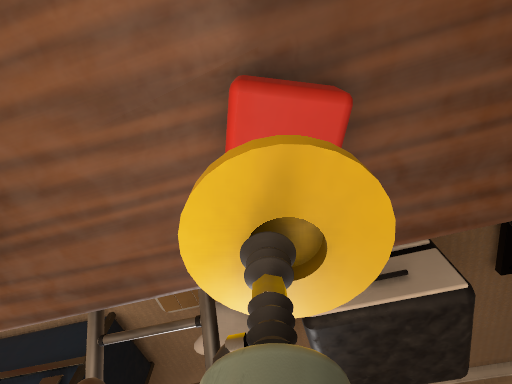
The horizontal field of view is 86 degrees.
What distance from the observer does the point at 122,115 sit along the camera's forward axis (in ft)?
1.160

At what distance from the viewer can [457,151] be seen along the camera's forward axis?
1.219 feet

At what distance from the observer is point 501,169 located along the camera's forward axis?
0.383m

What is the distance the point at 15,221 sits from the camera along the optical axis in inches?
16.98

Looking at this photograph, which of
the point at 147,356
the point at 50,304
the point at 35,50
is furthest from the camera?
the point at 147,356

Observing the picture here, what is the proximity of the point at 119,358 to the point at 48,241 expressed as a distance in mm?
1548

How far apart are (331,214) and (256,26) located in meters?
0.276

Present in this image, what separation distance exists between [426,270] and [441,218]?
19.42 inches

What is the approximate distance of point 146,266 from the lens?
1.547 ft

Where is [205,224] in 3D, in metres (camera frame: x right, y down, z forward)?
(-0.021, 0.014, 0.117)

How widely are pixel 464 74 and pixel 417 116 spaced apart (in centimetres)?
6.5

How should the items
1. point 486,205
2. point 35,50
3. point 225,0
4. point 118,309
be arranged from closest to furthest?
point 225,0
point 35,50
point 486,205
point 118,309

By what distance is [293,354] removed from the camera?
62 mm

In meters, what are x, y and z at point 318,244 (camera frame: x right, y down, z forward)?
(0.030, 0.025, 0.130)

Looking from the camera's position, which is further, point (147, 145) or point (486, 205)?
point (486, 205)

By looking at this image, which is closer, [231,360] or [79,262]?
[231,360]

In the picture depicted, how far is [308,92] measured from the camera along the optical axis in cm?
27.5

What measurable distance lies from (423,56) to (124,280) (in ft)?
1.826

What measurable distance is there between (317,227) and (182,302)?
1.472 metres

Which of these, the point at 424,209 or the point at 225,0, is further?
the point at 424,209

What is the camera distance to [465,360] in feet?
2.897

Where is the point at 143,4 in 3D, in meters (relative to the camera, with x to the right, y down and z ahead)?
(-0.122, -0.204, 0.298)

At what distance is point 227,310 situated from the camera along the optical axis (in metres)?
1.535
